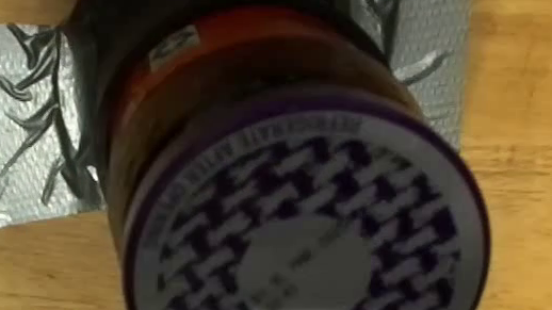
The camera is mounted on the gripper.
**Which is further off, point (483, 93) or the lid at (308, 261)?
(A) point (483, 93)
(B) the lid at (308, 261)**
(A) point (483, 93)

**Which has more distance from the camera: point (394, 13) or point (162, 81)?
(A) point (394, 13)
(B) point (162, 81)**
(A) point (394, 13)

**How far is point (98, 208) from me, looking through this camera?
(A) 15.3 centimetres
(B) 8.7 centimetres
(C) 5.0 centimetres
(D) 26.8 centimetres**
(D) 26.8 centimetres

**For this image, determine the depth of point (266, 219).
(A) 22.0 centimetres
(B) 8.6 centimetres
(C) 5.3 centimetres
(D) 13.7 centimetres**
(D) 13.7 centimetres

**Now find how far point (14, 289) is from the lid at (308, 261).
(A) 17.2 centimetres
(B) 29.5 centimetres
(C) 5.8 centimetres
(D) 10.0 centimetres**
(A) 17.2 centimetres

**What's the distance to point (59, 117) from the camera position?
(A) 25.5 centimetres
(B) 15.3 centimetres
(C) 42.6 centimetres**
(A) 25.5 centimetres

